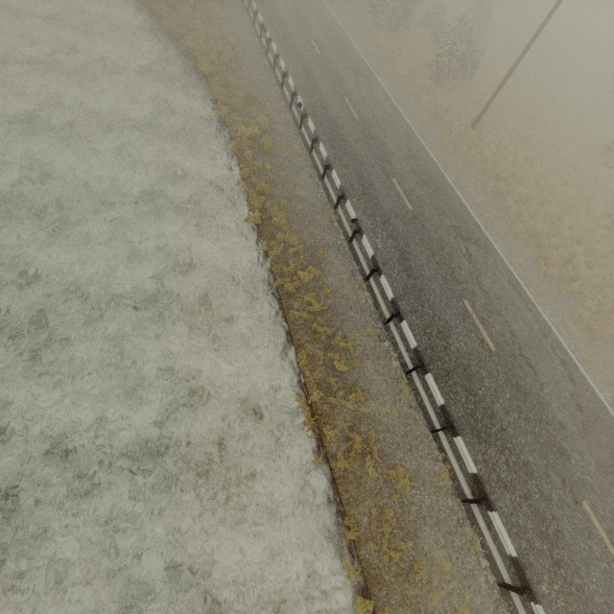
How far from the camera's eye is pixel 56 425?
8.73 metres

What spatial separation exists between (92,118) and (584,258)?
25.8 m

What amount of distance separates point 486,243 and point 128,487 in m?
17.2

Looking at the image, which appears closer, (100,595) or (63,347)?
(100,595)

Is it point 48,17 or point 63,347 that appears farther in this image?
point 48,17

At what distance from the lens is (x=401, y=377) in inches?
426

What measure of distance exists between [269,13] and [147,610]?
33.1 metres

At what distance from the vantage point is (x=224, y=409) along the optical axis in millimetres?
9773

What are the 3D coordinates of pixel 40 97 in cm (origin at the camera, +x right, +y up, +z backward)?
(-1314, 1035, -1516)

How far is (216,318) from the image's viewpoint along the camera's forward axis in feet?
36.8

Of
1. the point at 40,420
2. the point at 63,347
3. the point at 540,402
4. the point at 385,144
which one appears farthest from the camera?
the point at 385,144

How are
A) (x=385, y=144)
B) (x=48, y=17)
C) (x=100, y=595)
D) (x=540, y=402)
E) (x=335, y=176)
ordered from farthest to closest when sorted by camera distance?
(x=48, y=17)
(x=385, y=144)
(x=335, y=176)
(x=540, y=402)
(x=100, y=595)

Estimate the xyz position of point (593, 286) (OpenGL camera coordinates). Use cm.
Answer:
(1434, 103, -1538)

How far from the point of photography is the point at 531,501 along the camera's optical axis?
368 inches

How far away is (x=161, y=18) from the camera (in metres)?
20.5

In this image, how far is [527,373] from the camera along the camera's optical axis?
38.0 feet

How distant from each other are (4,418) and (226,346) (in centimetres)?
630

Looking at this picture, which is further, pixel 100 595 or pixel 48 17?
pixel 48 17

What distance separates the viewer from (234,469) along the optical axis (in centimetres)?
903

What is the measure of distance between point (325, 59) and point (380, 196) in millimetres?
13226

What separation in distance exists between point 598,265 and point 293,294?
1605cm

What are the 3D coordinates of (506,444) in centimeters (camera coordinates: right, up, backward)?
(654, -452, -1009)

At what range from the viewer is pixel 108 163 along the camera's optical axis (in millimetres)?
13922
